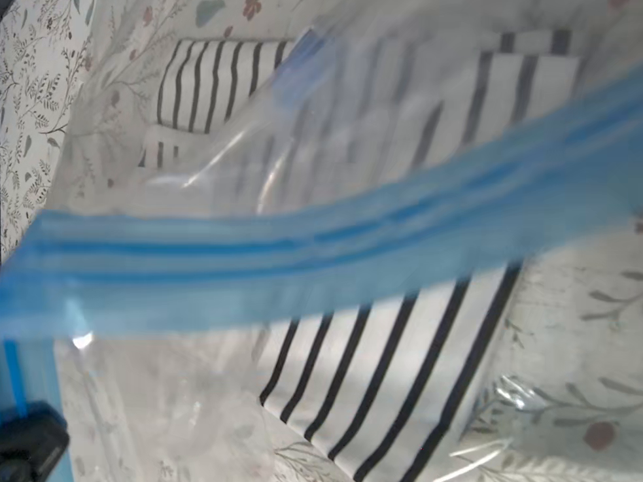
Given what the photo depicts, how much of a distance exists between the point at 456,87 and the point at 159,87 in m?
0.231

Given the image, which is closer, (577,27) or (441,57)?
(577,27)

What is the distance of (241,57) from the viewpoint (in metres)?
0.301

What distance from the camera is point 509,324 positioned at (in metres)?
0.213

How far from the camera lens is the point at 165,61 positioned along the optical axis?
34.9 centimetres

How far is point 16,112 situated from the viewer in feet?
1.754

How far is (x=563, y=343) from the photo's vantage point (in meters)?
0.204

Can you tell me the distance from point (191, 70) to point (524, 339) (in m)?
0.267

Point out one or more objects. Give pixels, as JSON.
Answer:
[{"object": "zip strip", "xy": [328, 271]}]

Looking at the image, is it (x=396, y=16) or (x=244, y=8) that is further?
(x=244, y=8)

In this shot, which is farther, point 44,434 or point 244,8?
point 244,8

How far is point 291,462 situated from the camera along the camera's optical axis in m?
0.263

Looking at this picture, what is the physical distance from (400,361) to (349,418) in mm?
41

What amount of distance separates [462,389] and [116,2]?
0.416 meters

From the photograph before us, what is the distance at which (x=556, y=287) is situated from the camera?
8.11 inches

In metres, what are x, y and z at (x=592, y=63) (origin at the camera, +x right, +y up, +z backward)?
(0.095, 0.061, -0.208)

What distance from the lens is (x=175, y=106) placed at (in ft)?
1.112

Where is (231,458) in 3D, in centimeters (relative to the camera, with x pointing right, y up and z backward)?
(-6.1, -13.8, -28.6)
